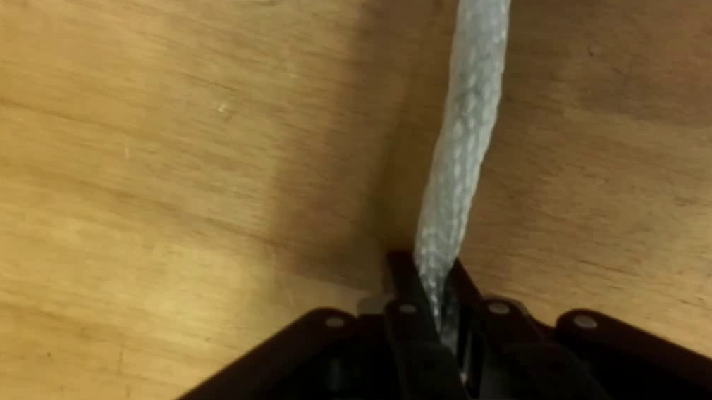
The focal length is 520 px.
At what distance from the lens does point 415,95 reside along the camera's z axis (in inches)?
6.22

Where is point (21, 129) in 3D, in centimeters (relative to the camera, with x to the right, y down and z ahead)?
(-10.1, -2.1, 15.2)

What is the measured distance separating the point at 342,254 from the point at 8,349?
0.121 metres

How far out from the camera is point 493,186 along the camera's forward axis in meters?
0.168

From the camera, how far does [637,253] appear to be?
17.8cm

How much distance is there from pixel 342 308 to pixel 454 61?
87 mm

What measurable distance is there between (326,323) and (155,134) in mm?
82

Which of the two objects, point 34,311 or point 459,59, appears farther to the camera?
point 34,311

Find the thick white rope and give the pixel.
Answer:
(472, 94)

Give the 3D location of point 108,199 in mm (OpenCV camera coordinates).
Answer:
(-78, 0, 160)

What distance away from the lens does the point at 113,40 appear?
147 millimetres

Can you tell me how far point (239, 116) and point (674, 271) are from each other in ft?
0.505

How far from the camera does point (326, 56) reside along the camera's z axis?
0.153 metres

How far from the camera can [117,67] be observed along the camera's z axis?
0.491 feet

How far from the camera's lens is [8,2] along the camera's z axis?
143 millimetres

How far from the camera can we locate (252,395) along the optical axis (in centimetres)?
9.3

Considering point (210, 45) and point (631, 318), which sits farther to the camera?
point (631, 318)
